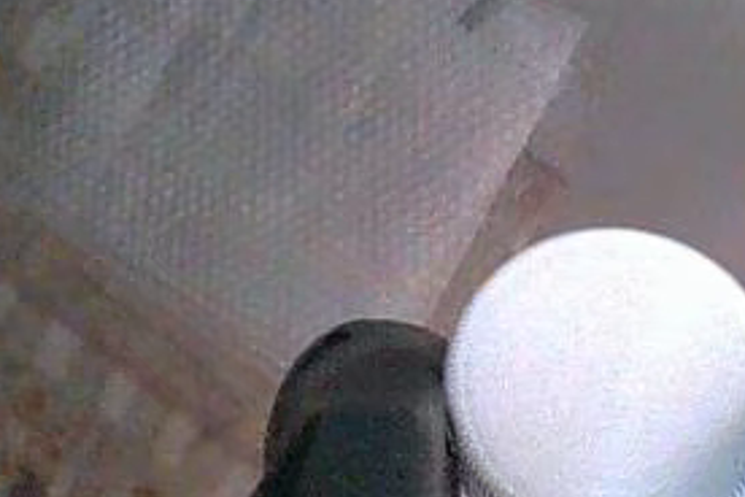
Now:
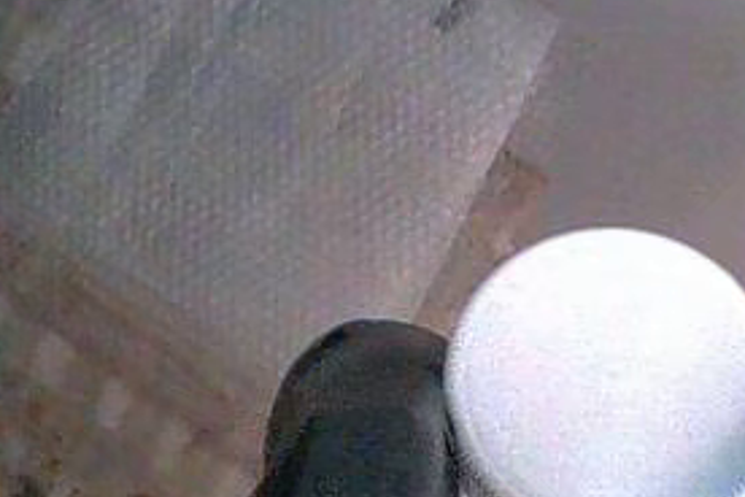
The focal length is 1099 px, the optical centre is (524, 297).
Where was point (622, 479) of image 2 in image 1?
moved
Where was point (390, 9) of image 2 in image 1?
[413, 5]
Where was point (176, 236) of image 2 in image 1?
[189, 228]
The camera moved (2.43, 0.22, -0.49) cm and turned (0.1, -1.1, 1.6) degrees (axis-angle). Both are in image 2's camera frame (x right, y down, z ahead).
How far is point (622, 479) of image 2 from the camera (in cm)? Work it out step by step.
Same point in image 1: it moved, so can't triangulate
Depth by eye: about 8.6 cm
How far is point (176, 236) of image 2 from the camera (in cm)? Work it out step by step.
Same point in image 1: (189, 228)
Lens distortion: small
Without the rotation = (189, 228) rotated by (-0.1, 1.1, -1.6) degrees = (210, 239)
Disparity in x = 210 - 176 = 34 px
Pixels from centre = 210 - 524 = -314 px
Depth = (focal length * move right - pixels from centre * move ahead) / disparity = (1099 * 2.43 - (-314) * (-0.49)) / 34 = (2670.57 - 153.86) / 34 = 2516.71 / 34 = 74.0 cm
